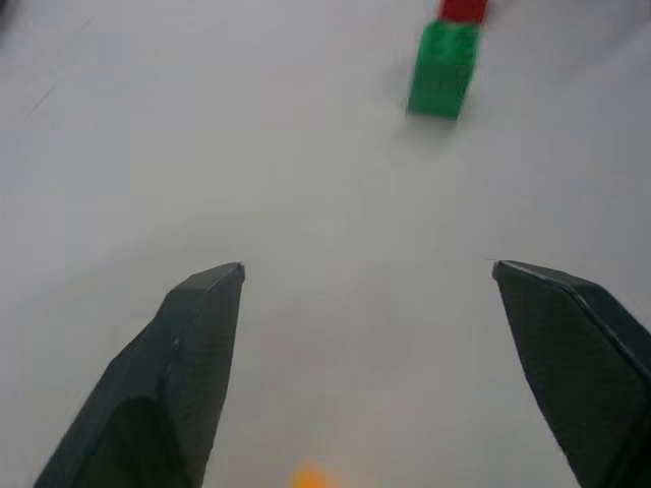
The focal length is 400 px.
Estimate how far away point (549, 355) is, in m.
0.076
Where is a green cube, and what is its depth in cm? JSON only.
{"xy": [449, 45], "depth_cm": 21.8}
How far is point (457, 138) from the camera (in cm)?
21.9
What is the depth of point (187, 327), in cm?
6.5
